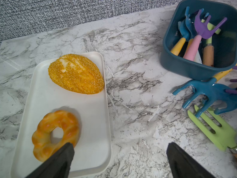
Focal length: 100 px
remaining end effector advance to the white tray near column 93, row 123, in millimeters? Approx. 119mm
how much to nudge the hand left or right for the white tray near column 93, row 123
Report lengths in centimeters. 6.1cm left
